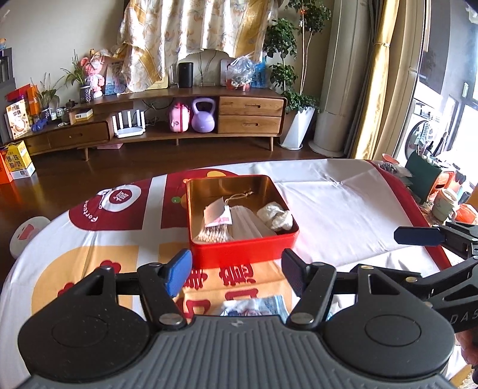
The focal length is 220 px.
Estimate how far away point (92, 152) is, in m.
1.589
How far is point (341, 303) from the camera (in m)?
0.301
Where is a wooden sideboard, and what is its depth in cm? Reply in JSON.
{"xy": [256, 112], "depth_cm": 155.3}
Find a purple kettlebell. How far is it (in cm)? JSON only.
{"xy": [203, 122], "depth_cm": 153.3}
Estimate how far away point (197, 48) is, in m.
1.353
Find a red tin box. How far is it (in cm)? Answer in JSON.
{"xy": [201, 191], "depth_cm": 46.7}
